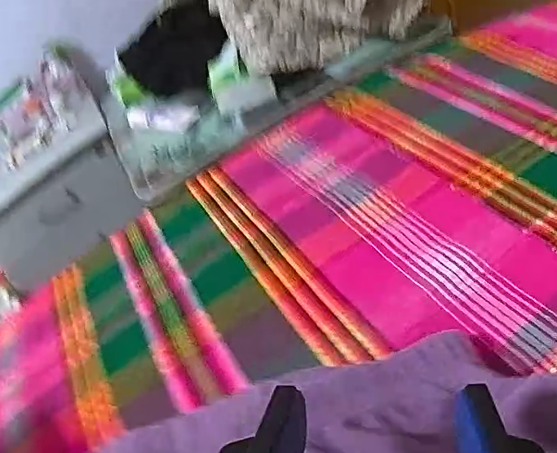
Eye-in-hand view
The spot at (162, 377) or the spot at (33, 361): which one is nearer the camera?
A) the spot at (162, 377)
B) the spot at (33, 361)

A)

From where this photo was taken, how far away is the spot at (232, 100)?
A) 77.3cm
B) 36.8cm

A)

distance from the spot at (209, 2) to the spot at (33, 361)?
A) 70.5cm
B) 125.3cm

A)

Okay, the spot at (549, 75) versus the spot at (209, 2): which one's closer to the camera?
A) the spot at (209, 2)
B) the spot at (549, 75)

B)

Does the spot at (74, 292) lie beyond 20cm of the camera?
A) Yes
B) No

A)

What distance separates the spot at (165, 233) from the camera?
A) 110.2cm
B) 64.6cm
C) 37.9cm

C)

